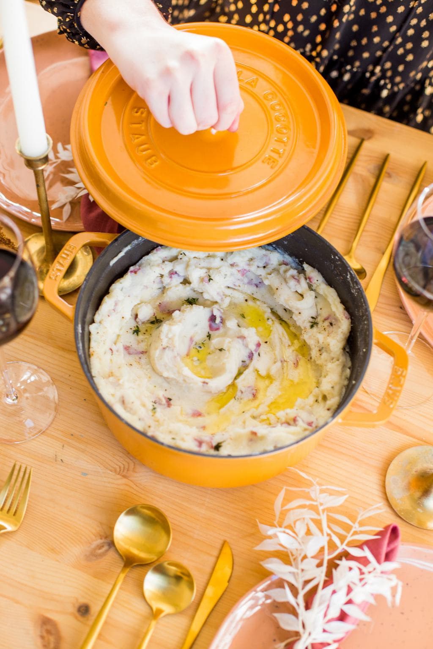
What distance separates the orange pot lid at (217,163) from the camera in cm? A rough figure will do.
70 cm
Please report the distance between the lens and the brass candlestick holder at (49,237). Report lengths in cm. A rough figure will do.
79 cm
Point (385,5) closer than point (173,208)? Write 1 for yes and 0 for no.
0
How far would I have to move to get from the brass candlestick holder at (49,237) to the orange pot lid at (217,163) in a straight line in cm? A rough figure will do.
18 cm
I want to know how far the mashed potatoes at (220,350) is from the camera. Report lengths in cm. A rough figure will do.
77 cm
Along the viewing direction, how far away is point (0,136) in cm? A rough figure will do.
86 cm
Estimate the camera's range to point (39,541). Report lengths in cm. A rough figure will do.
70 cm
